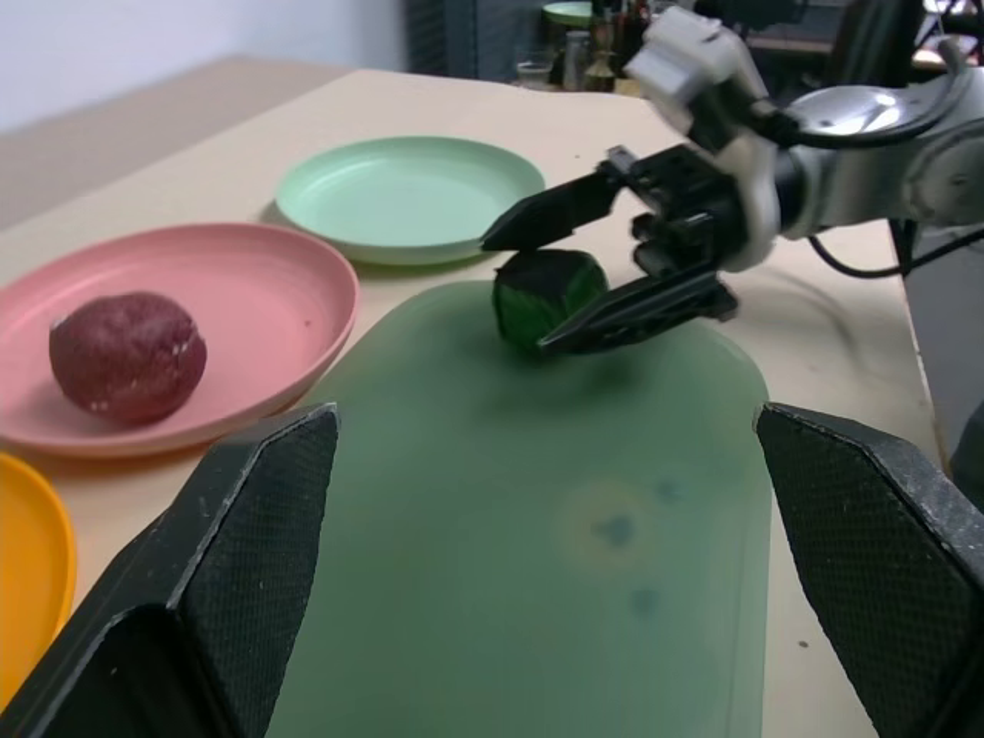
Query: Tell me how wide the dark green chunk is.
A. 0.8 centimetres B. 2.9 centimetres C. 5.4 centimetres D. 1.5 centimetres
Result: C. 5.4 centimetres
